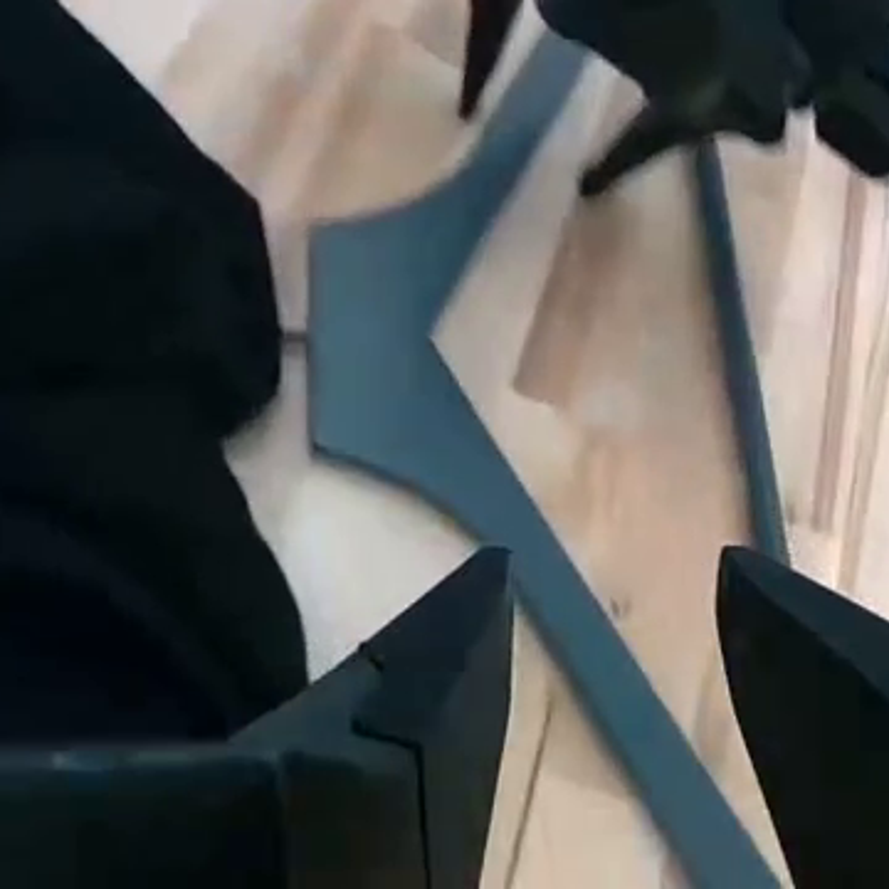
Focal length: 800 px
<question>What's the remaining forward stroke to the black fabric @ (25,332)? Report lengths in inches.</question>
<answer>Depth-wise, along the approach, the black fabric @ (25,332) lies in front of the fingers by 3.1in.</answer>
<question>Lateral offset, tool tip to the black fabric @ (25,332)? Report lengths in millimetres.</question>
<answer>The left/right gap between the gripper fingers and the black fabric @ (25,332) measures 127mm left.</answer>
